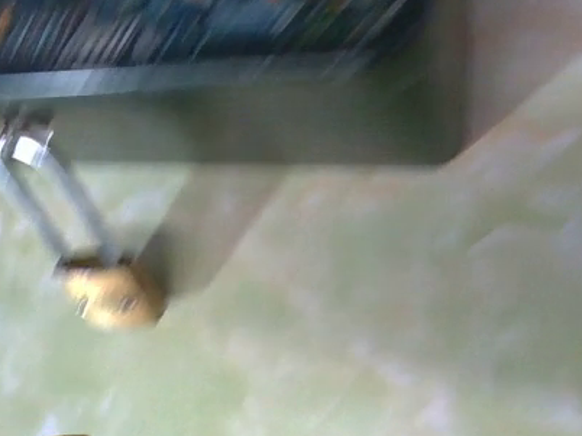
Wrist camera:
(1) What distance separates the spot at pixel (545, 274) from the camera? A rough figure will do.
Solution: About 16 cm.
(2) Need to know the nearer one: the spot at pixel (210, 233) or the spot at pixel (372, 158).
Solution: The spot at pixel (372, 158).
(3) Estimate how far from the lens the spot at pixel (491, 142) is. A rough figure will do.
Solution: About 17 cm.
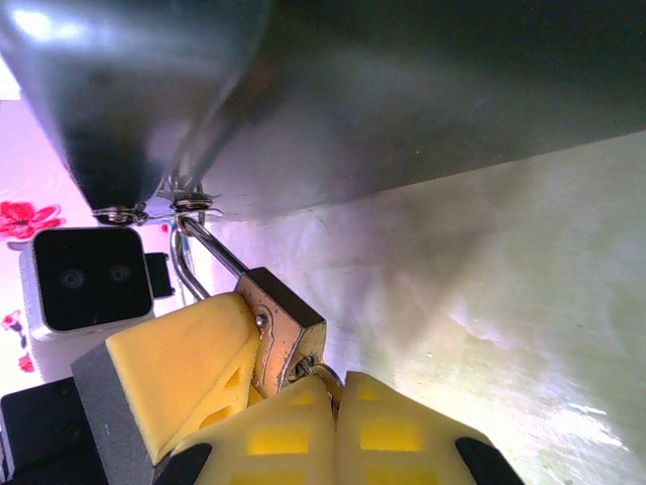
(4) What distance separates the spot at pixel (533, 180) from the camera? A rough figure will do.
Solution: About 9 cm.
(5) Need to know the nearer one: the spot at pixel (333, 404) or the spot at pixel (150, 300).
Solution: The spot at pixel (333, 404).
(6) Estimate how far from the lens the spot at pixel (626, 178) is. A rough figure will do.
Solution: About 7 cm.
